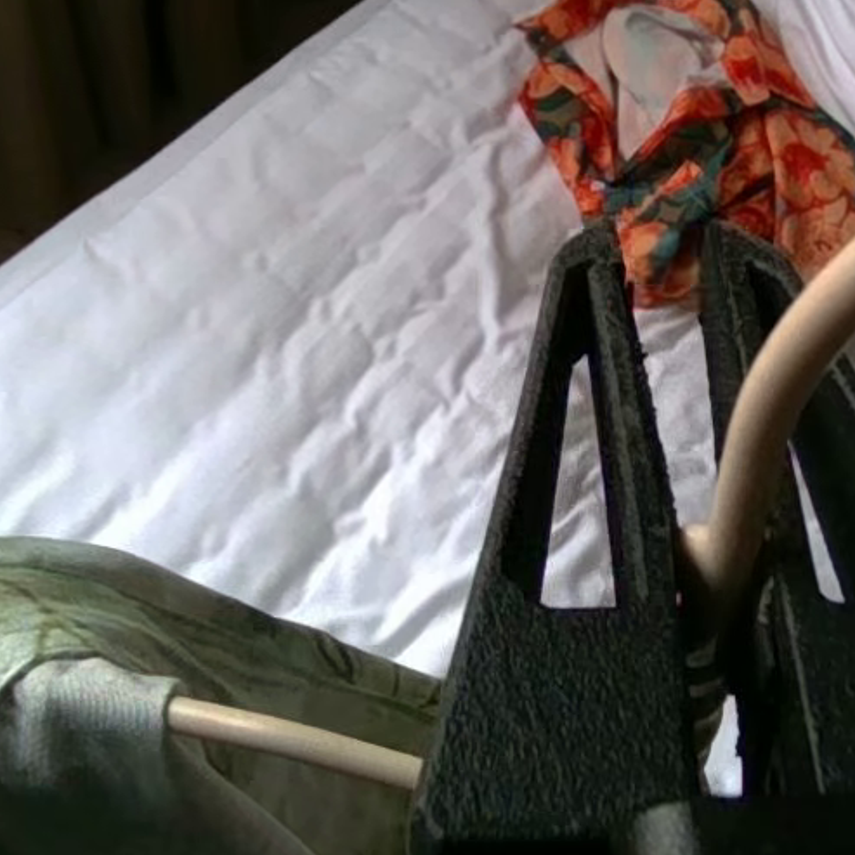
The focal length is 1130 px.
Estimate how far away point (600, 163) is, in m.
0.979
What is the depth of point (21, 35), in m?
1.449
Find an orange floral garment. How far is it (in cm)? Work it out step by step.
Position in the image: (744, 162)
Endpoints: (574, 195), (788, 62)
Apparent size = sqrt((788 - 574)^2 + (195 - 62)^2) = 252 px
True size ≈ 21.7 cm
Distance from the camera = focal length * true size / apparent size = 1130 * 21.7 / 252 = 97.3 cm
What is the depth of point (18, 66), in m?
1.466
